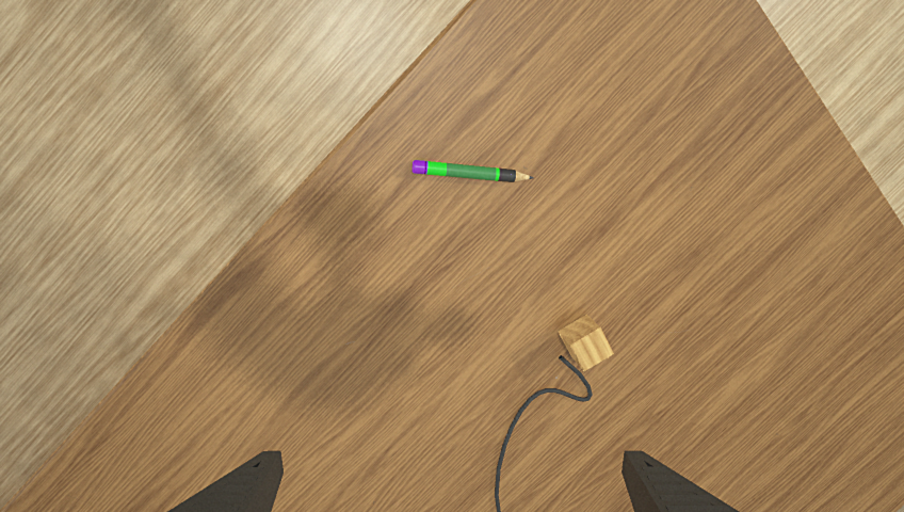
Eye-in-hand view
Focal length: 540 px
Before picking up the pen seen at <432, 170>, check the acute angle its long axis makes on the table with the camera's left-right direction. 7°
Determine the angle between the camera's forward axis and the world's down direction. 20°
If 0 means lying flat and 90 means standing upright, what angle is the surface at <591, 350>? 0°
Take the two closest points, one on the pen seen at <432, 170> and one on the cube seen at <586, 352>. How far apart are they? 120 mm
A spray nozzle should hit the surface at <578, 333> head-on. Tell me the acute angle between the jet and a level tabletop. 1°
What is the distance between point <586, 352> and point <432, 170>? 179 mm
